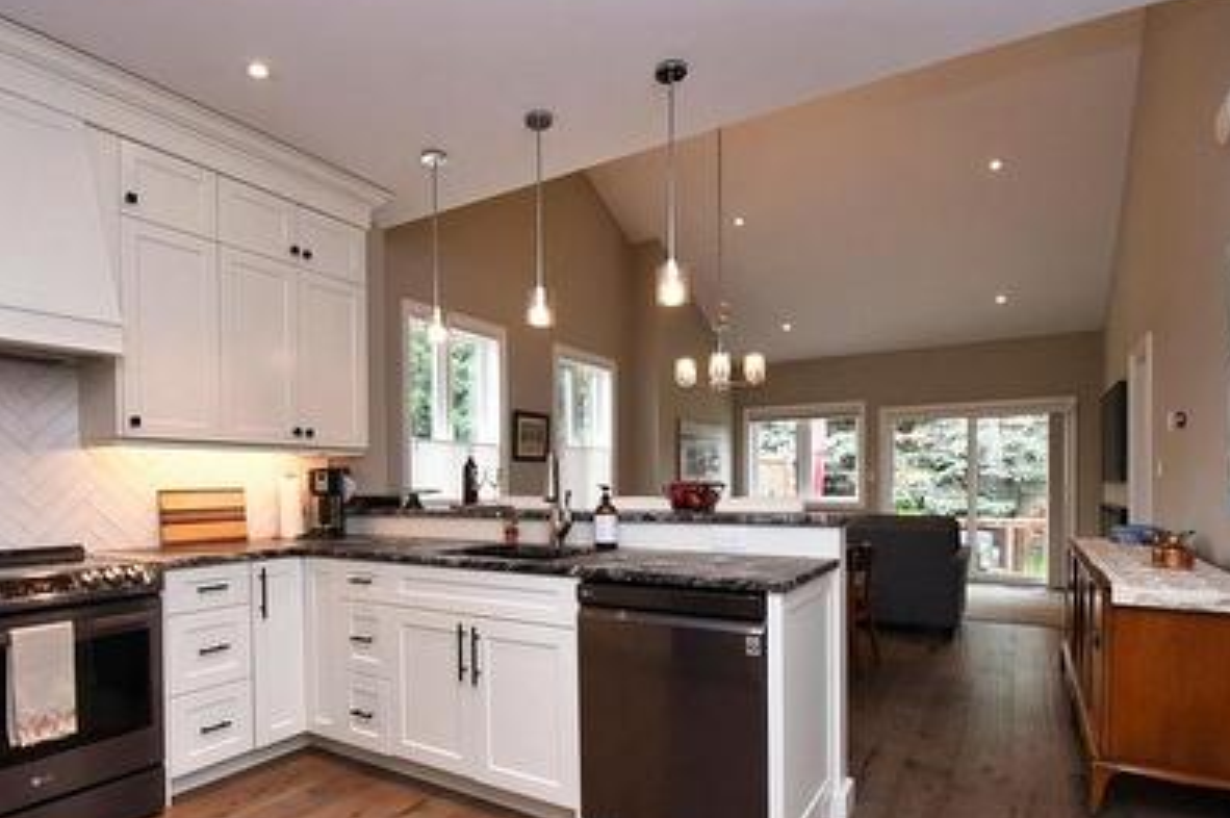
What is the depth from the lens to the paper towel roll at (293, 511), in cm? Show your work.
Edge pixels: (290, 474), (292, 539)
Real size across the view ~ 32.3 cm
Size in the image = sqrt((292 - 290)**2 + (539 - 474)**2) = 65 px
Focal length ~ 720 px
Distance from the camera = focal length * real size / size in the image = 720 * 32.3 / 65 = 357.8 cm
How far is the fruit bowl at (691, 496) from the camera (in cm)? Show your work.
Edge pixels: (667, 496), (721, 497)
Real size across the view ~ 20.1 cm
Size in the image = sqrt((721 - 667)**2 + (497 - 496)**2) = 54 px
Distance from the camera = focal length * real size / size in the image = 720 * 20.1 / 54 = 268.0 cm
